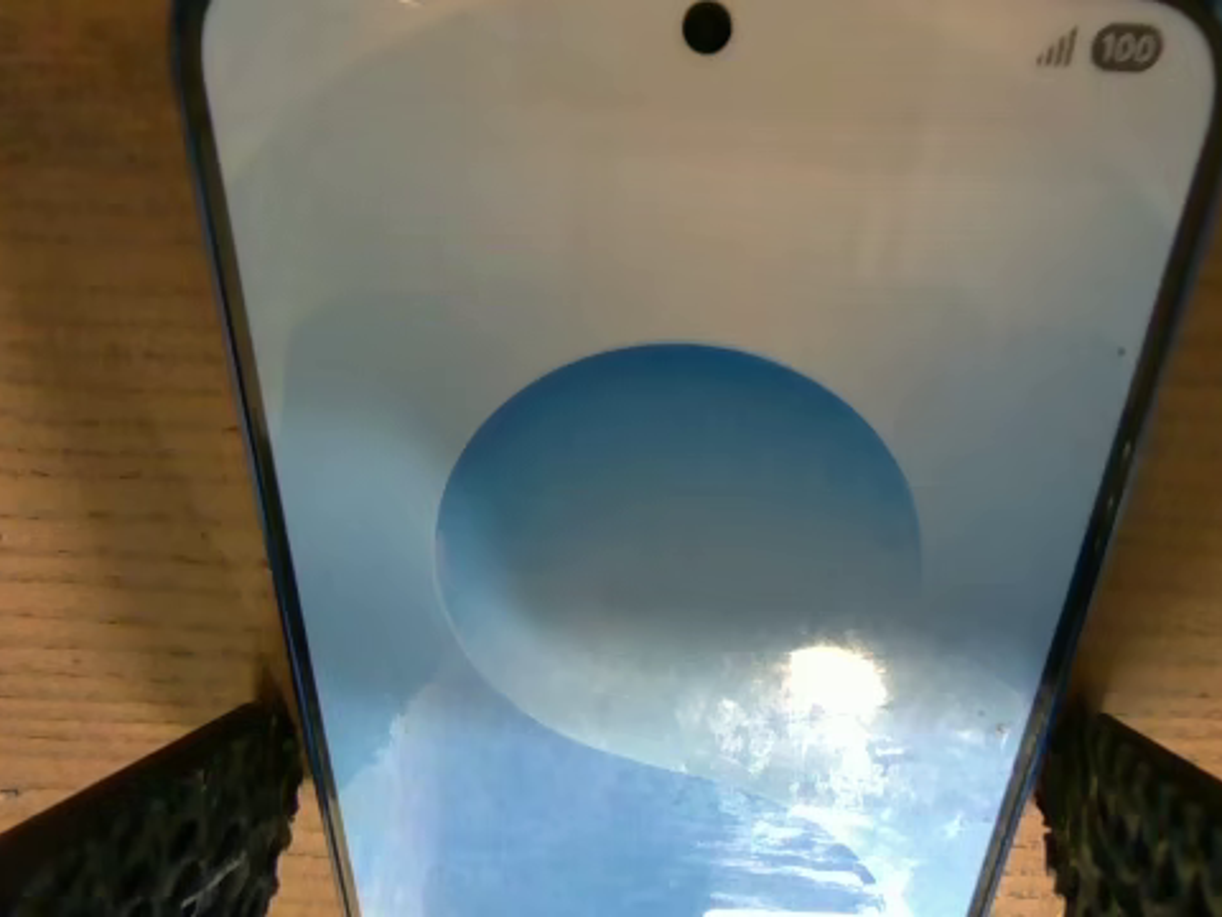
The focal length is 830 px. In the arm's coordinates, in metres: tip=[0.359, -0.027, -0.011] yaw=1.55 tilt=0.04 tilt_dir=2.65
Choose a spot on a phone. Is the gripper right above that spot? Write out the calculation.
Phone: pixel (696, 513)
Where the gripper would land: (667, 752)
Error right in the picture ~ 0.002 m
Error up in the picture ~ 0.036 m
Picture right, in the arm's axes = (cos(yaw), sin(yaw)) = (cos(1.55), sin(1.55)) = (0.021, 1.000)
Picture up, in the arm's axes = (-sin(yaw), cos(yaw)) = (-1.000, 0.021)
Move = error right * picture right + error up * picture up = 0.002 * (0.021, 1.000) + 0.036 * (-1.000, 0.021) = (-0.036, 0.003) m
Goal = tip + move = (0.359, -0.027) + (-0.036, 0.003) = (0.323, -0.024) m
Length of the move = sqrt((-0.036)**2 + 0.003**2) = 0.036 m
Lined up (within 0.02 m)? 0.036 >= 0.02, so no
